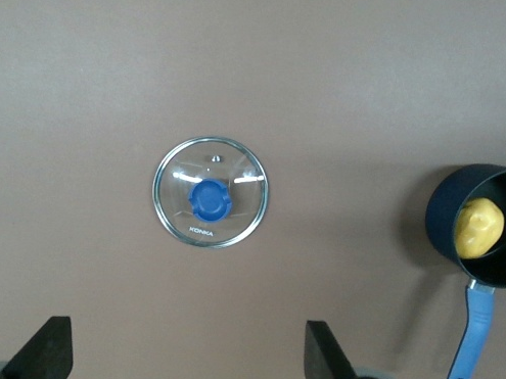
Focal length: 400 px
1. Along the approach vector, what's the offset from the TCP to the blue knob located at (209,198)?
38.7 cm
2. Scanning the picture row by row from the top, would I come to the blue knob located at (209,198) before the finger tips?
yes
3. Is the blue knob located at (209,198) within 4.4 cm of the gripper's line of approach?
yes
